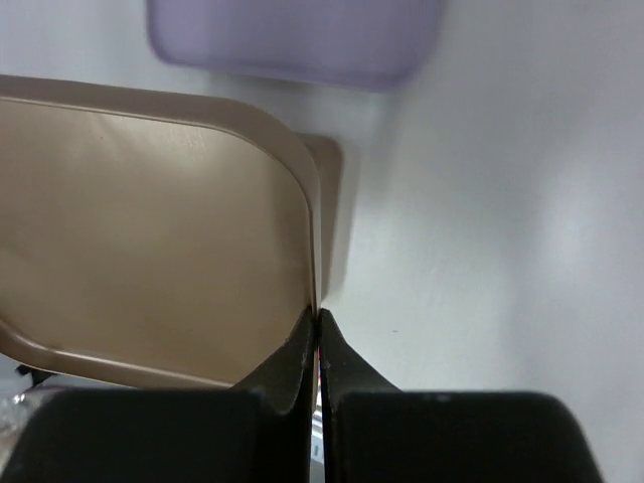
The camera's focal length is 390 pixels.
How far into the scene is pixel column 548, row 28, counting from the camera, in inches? 11.1
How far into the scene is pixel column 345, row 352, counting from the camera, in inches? 3.5
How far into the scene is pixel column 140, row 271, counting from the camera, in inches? 7.1
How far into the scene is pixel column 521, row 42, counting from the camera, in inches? 11.5
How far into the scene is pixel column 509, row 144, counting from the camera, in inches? 12.4
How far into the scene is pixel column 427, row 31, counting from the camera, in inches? 12.3
